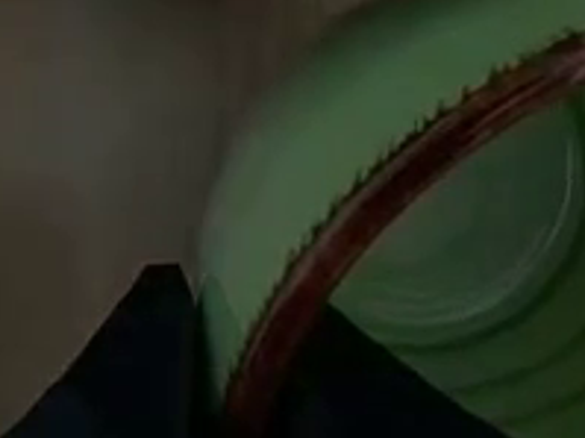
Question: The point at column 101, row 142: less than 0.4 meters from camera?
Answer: Yes

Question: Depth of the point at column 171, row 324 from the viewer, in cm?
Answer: Around 8.7 centimeters

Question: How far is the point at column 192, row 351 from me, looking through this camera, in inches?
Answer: Around 3.3 inches

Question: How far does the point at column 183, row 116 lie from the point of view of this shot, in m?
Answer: Around 0.186 meters

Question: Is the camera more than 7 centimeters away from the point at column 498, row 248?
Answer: Yes

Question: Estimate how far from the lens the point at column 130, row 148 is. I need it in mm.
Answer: Around 186 millimeters

